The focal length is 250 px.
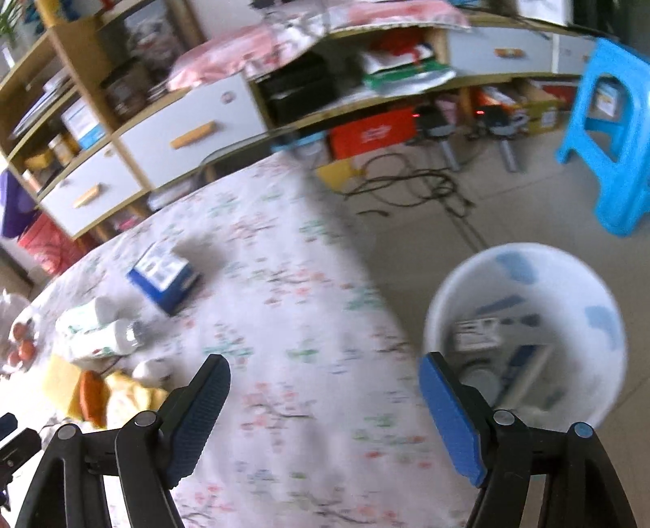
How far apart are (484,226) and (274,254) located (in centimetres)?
54.9

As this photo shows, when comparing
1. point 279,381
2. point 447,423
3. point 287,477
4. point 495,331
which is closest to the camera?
point 447,423

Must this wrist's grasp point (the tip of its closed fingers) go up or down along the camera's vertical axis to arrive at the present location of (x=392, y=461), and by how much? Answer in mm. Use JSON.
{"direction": "down", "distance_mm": 83}

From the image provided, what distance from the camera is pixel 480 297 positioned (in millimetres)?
255

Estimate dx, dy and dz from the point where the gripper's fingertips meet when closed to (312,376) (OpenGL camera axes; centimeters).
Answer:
(-1.1, -3.9, -6.8)

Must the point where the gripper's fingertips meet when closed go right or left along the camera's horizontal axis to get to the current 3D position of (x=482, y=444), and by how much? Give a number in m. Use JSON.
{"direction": "right", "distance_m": 0.041}

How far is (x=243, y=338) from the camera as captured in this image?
22.9cm

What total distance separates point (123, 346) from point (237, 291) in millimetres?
141

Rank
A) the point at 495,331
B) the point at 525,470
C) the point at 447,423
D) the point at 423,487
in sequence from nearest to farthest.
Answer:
1. the point at 525,470
2. the point at 447,423
3. the point at 423,487
4. the point at 495,331

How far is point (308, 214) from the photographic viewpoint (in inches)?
11.58

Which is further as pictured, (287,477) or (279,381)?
(279,381)

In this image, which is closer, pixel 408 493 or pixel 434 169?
pixel 408 493

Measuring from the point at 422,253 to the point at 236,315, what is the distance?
469 mm

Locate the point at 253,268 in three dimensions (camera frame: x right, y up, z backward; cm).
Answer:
(-7.1, 0.4, -27.1)

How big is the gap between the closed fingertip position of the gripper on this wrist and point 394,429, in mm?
85

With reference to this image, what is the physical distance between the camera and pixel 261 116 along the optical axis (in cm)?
64.1

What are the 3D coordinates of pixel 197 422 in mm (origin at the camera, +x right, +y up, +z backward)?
(-39, -46, -72)

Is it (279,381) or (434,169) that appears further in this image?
(434,169)

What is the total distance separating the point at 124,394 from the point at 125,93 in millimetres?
790

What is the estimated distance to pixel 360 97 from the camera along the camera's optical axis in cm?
66.8

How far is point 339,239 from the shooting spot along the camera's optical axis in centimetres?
26.8

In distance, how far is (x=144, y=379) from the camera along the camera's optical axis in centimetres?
20.6

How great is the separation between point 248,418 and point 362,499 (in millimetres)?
102

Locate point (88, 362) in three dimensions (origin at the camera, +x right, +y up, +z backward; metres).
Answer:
(-0.288, -0.109, -0.242)

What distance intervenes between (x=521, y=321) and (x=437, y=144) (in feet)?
2.29

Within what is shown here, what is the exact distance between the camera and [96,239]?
0.80m

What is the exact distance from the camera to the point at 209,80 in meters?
0.54
